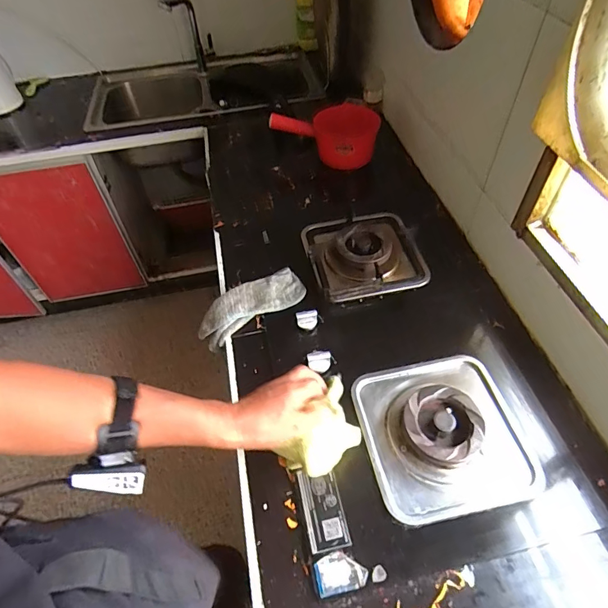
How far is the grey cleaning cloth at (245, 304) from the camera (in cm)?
79.5
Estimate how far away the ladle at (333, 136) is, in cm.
109.3
